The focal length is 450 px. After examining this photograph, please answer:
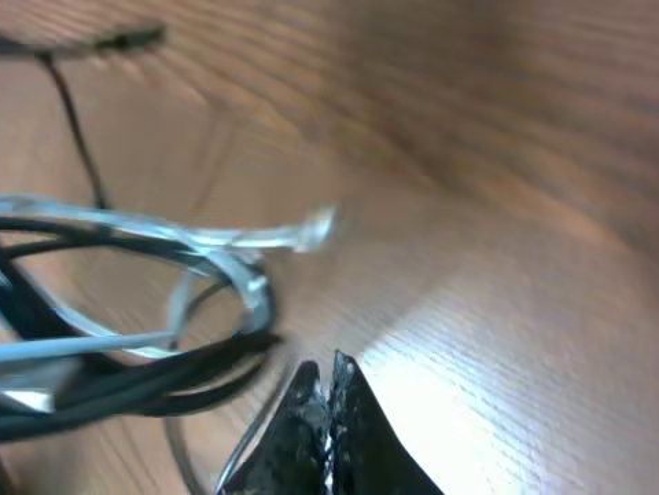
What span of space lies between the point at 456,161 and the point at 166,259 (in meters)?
0.210

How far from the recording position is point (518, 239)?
202 millimetres

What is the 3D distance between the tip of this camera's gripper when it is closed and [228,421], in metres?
0.203

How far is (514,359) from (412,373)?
0.157 feet

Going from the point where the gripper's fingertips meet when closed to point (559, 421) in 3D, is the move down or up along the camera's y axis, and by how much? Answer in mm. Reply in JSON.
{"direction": "down", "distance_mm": 38}

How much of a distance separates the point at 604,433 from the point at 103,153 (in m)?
0.387

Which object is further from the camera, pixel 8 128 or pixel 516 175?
pixel 8 128

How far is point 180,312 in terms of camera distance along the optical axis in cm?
30.5

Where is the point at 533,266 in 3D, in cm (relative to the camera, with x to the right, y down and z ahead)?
(8.9, 0.8, 19.8)

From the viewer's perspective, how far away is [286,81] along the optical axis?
0.908 feet

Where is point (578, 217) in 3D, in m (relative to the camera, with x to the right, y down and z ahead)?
(0.105, -0.013, 0.191)

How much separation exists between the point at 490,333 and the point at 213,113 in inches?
8.95

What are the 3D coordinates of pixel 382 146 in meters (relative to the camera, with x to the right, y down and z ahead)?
(0.028, -0.054, 0.240)

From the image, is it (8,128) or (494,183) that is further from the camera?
(8,128)

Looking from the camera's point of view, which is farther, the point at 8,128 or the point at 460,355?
the point at 8,128

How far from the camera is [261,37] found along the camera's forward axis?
0.291m

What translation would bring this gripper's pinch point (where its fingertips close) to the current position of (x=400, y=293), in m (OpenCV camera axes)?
(0.039, -0.011, 0.132)

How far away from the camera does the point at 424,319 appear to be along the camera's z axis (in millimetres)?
219

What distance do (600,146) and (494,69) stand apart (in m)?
0.060

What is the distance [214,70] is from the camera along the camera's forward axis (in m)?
0.310

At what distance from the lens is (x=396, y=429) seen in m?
0.221

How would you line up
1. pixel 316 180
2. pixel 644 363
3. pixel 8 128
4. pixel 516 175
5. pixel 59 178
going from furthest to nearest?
pixel 8 128 → pixel 59 178 → pixel 316 180 → pixel 516 175 → pixel 644 363

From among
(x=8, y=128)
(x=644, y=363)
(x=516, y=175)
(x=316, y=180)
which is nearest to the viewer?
(x=644, y=363)

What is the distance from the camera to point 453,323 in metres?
0.212

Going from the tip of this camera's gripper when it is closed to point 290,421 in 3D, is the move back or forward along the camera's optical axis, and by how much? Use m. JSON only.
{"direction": "back", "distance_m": 0.019}

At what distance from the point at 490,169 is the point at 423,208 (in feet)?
0.118

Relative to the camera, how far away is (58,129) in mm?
410
